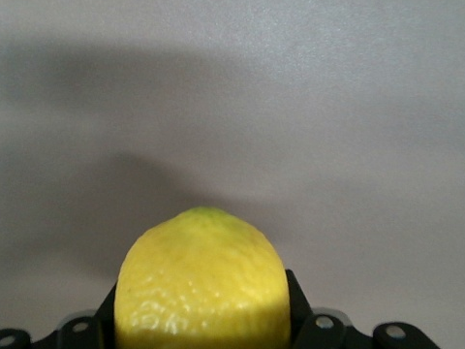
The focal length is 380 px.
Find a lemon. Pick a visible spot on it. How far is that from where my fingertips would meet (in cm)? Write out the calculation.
Where the fingertips would meet: pixel (209, 284), depth: about 16.4 cm
Lemon: pixel (202, 308), depth: about 10.7 cm
Forward = object depth - fingertip depth = 10.7 - 16.4 = -5.7 cm
Right of the fingertips: about 0.2 cm
Down from the fingertips: about -1.4 cm
Straight-line distance = sqrt(forward^2 + right^2 + down^2) = sqrt((-5.7)^2 + 0.2^2 + (-1.4)^2) = 5.9 cm
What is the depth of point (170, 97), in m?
0.201
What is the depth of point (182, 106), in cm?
20.2
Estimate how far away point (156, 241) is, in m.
0.123
